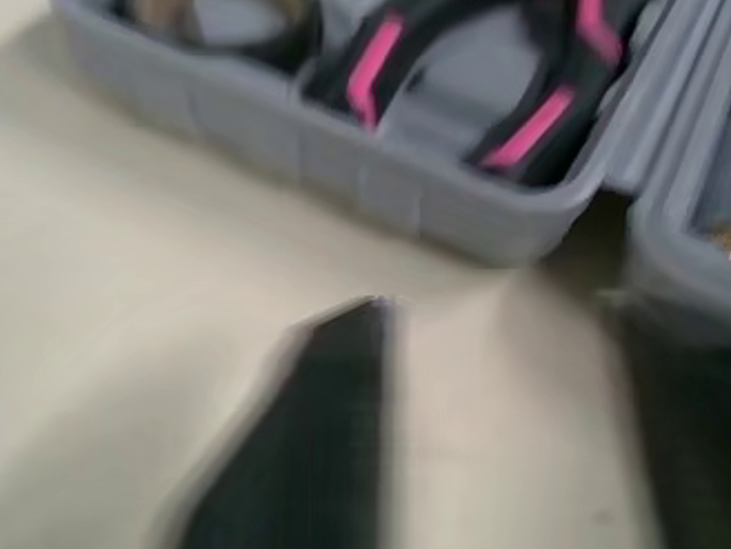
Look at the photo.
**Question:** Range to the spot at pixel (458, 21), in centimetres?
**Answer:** 20.2 cm

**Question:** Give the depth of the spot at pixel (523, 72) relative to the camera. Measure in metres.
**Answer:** 0.195 m

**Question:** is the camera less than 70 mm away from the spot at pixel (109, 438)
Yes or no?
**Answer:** no

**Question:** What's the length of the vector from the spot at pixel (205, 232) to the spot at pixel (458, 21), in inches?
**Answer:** 3.1 in

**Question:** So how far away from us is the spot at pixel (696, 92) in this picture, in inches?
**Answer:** 7.0 in

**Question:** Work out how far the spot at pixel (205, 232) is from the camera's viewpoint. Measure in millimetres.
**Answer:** 171 mm

